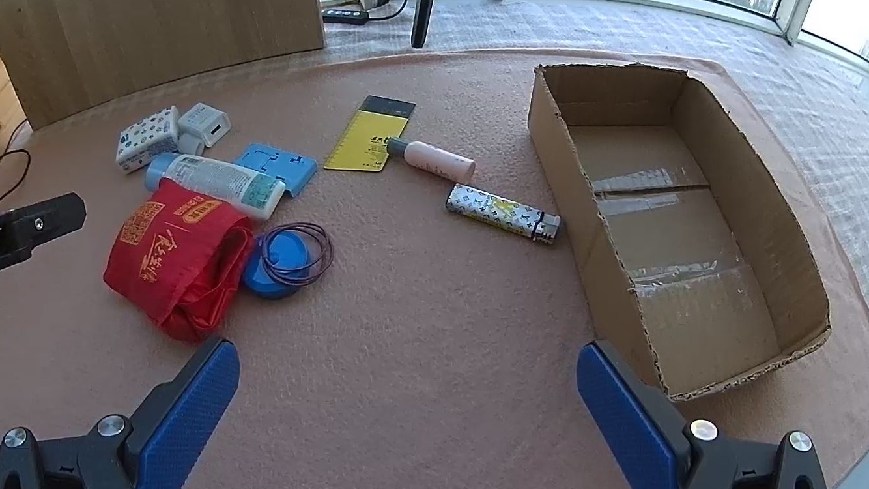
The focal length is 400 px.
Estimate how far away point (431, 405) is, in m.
0.215
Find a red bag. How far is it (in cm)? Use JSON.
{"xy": [182, 250], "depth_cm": 23.6}
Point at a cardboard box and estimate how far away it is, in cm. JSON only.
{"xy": [703, 283], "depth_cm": 23.5}
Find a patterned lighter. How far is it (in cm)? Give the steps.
Position in the image: (482, 206)
Opposite edges: (449, 194), (556, 231)
Apparent span = √((556 − 449)² + (231 − 194)²) = 113 px
Actual span ≈ 8.1 cm
Distance from the camera = focal length × actual span / apparent span = 400 × 8.1 / 113 = 28.7 cm
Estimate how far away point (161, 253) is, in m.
0.232
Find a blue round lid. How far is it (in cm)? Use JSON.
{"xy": [163, 159], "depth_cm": 31.5}
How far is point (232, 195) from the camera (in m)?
0.288
